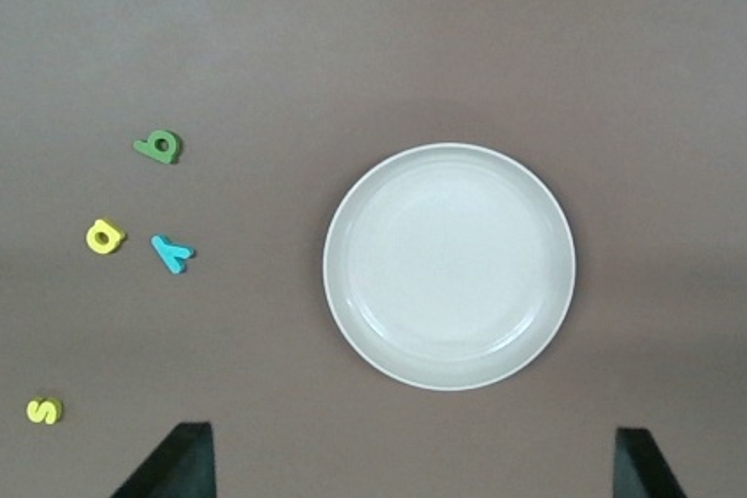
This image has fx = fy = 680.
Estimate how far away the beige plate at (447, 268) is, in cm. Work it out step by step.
Actual size ≈ 19.9 cm
Edges: (322, 267), (575, 267)
Apparent size = 575 - 322 = 253 px
Depth = focal length * actual size / apparent size = 680 * 19.9 / 253 = 53.5 cm
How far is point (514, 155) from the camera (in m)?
0.55
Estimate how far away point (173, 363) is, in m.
0.57
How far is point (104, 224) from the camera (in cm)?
55.2
